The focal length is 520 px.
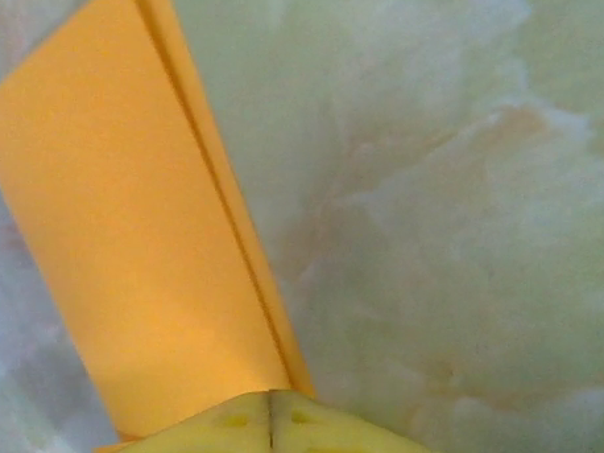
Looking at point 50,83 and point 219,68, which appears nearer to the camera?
point 219,68

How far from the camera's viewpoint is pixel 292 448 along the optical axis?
0.231 feet

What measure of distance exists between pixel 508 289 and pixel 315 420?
1.39 inches

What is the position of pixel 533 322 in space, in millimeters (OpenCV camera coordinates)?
(27, 11, 63)

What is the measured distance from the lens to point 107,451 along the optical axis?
19.3 cm

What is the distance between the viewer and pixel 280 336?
0.315 feet

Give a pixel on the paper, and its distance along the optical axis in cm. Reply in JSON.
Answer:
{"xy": [140, 242], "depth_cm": 11.8}

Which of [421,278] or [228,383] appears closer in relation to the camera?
[421,278]

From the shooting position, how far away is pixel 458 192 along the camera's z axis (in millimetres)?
63

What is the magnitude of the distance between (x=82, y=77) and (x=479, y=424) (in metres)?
0.102

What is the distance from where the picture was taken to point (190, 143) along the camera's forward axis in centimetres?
9.3

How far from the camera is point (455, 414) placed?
0.248 ft

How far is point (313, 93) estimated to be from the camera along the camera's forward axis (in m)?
0.072

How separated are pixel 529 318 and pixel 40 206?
140mm

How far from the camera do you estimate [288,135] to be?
7.7 centimetres

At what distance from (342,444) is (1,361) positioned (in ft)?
0.851

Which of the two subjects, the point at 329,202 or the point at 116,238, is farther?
the point at 116,238

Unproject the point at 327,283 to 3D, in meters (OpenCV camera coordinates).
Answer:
(0.004, 0.009, 0.083)
